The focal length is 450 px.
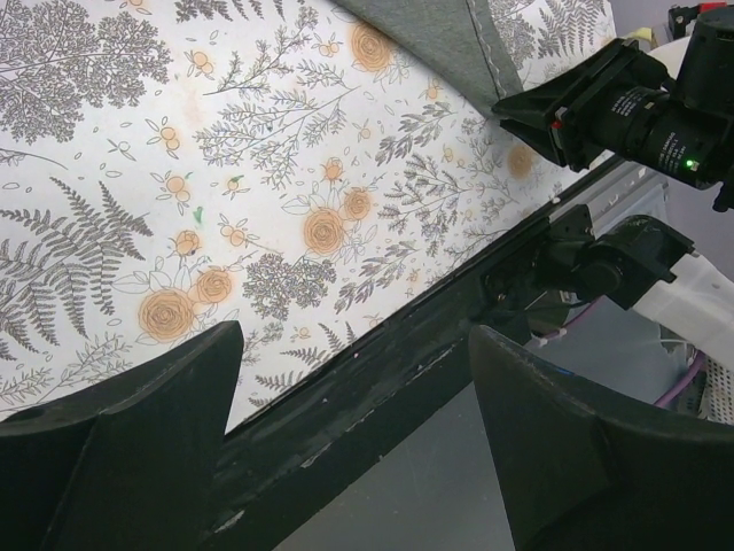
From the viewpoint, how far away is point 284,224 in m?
0.382

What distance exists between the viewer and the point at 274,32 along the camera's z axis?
1.171ft

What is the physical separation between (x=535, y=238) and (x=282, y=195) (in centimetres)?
31.8

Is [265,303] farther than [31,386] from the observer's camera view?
Yes

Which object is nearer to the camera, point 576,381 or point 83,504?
point 83,504

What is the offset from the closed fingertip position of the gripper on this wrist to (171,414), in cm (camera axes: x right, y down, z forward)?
(-3.8, 1.1, -5.4)

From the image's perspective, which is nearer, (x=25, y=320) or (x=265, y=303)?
(x=25, y=320)

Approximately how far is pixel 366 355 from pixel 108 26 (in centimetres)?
33.3

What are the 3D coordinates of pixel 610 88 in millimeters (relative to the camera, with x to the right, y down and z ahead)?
(221, -166, 388)

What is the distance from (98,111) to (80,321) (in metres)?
0.146

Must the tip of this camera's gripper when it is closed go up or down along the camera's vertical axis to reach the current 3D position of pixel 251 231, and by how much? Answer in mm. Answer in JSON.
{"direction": "up", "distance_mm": 57}

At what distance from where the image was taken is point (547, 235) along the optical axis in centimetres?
54.4

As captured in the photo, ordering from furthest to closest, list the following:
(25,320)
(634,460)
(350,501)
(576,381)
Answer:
(350,501) > (25,320) > (576,381) > (634,460)

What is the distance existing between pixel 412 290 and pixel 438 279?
0.036 meters

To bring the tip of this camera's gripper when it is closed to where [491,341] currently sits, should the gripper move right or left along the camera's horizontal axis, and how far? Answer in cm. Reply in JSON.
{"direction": "right", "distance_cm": 3.9}

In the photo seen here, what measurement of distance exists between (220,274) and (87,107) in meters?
0.147

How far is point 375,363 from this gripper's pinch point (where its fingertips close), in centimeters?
30.6

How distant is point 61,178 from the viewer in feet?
0.978

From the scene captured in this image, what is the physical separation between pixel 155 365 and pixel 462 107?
17.26 inches

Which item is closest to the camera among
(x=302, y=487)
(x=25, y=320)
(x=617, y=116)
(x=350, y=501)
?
(x=25, y=320)

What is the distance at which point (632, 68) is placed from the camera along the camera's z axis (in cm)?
38.7

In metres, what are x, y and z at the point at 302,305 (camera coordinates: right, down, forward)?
(-0.050, 0.023, 0.400)

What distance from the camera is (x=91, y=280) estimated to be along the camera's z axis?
0.314m

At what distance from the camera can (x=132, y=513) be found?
79 millimetres

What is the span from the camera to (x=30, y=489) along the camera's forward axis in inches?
2.19

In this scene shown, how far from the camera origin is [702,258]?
0.421 metres

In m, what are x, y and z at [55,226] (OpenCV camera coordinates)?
(-0.204, -0.036, 0.299)
